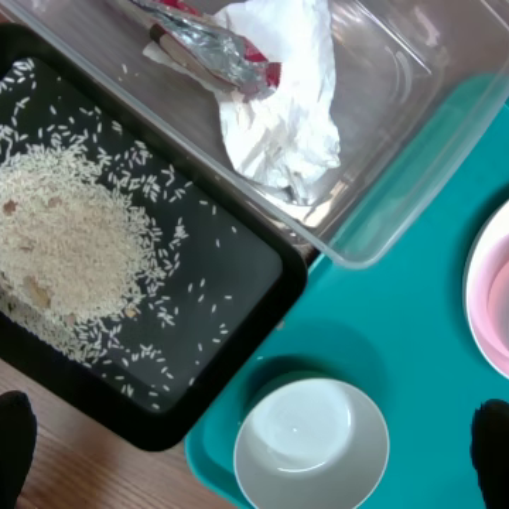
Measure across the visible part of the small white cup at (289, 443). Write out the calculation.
Real size ≈ 11.8 cm
Edges: (236, 443), (388, 443)
Apparent size = 388 − 236 = 152 px
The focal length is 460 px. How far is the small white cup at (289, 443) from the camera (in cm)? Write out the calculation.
Distance from the camera = focal length × real size ÷ apparent size = 460 × 11.8 ÷ 152 = 35.7 cm
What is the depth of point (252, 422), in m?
0.38
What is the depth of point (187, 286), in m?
0.36
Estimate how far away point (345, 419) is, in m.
0.39
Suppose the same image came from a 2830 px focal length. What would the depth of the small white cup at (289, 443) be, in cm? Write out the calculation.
Distance from the camera = focal length × real size ÷ apparent size = 2830 × 11.8 ÷ 152 = 219.7 cm
